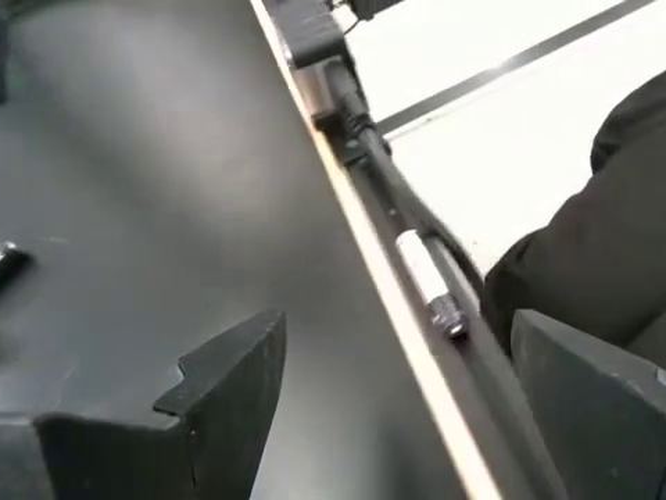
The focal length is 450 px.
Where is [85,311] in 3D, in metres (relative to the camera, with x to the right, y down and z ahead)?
(-0.118, 0.030, 0.220)

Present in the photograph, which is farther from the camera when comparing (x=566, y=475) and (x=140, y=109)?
(x=140, y=109)

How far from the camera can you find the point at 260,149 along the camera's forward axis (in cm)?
24.9

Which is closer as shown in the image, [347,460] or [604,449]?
[604,449]

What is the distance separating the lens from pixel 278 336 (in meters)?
0.097

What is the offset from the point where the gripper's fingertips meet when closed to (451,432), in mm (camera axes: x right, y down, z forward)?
(22, 38, 33)

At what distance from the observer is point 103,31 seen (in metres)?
0.434

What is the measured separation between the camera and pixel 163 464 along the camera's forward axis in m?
0.055

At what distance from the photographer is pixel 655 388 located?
0.063 metres

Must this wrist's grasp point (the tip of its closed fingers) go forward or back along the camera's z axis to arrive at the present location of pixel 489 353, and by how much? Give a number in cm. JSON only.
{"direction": "forward", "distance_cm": 4.4}

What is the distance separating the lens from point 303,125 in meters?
0.249

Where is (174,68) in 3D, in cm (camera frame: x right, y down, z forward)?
(-11.7, -13.4, 34.1)

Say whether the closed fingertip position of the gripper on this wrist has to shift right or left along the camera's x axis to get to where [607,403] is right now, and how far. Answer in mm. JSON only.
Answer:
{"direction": "right", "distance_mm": 27}

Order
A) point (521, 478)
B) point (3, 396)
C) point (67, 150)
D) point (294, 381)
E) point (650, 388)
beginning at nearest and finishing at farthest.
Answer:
point (650, 388)
point (521, 478)
point (294, 381)
point (3, 396)
point (67, 150)

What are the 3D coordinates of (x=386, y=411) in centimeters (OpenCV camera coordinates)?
(1.8, 5.4, 14.8)

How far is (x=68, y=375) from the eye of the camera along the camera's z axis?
0.656ft

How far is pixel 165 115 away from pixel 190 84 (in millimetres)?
33

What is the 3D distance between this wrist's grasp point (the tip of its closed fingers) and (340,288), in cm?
7.5

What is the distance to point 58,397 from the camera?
195 millimetres

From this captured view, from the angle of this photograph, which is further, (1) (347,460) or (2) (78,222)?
(2) (78,222)

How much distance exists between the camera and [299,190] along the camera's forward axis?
0.221m

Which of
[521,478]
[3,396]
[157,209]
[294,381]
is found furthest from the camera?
[157,209]

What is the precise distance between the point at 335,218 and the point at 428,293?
60mm

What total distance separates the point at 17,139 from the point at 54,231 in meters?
0.139

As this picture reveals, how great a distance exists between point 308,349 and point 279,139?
0.416 feet

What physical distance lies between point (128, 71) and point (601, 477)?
0.401 m
